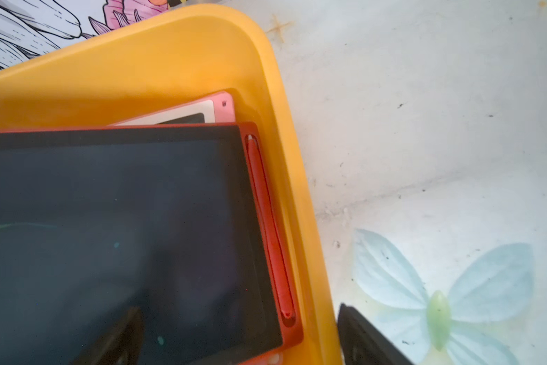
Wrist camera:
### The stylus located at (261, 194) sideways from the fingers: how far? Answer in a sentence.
Seen from the wrist camera, the stylus located at (261, 194) is offset from the fingertips by 0.013 m to the right.

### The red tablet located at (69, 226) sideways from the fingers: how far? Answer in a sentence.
Seen from the wrist camera, the red tablet located at (69, 226) is offset from the fingertips by 0.092 m to the left.

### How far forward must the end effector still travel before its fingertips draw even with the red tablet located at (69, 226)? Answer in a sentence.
To be level with the red tablet located at (69, 226), the gripper must still advance 0.038 m.

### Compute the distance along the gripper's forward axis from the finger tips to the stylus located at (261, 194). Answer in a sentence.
Projected onto the approach axis, the distance from the fingertips to the stylus located at (261, 194) comes to 0.080 m.

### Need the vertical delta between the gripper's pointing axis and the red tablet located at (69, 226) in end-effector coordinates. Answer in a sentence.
In the wrist camera image, the vertical offset of the red tablet located at (69, 226) from the gripper's pointing line is 0.013 m up.

